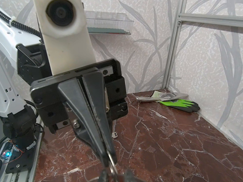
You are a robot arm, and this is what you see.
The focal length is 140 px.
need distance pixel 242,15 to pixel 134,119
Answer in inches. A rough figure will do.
It comes to 21 in.

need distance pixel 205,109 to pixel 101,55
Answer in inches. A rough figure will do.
It comes to 23 in.

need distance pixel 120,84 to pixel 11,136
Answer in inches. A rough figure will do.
It comes to 17 in.

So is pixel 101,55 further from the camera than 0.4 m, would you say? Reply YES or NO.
YES

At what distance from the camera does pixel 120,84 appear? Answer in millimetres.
I'd say 175 mm.

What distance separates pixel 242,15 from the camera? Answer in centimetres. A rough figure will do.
It's 54 cm away.

